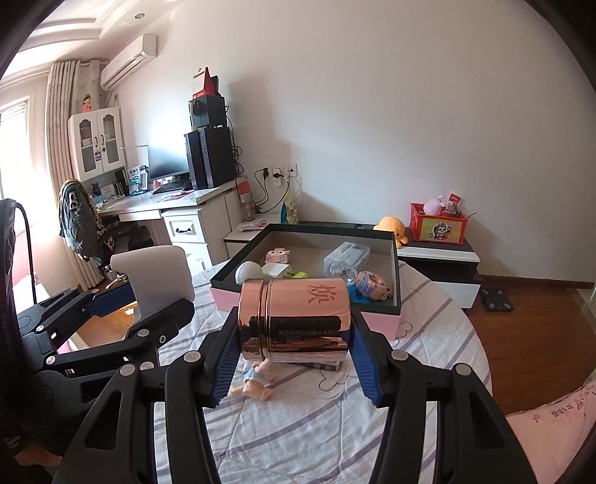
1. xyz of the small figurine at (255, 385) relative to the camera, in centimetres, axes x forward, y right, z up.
(21.2, -4.0, -13.7)
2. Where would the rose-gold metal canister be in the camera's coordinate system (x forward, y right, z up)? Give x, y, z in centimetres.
(9.6, -0.2, -2.8)
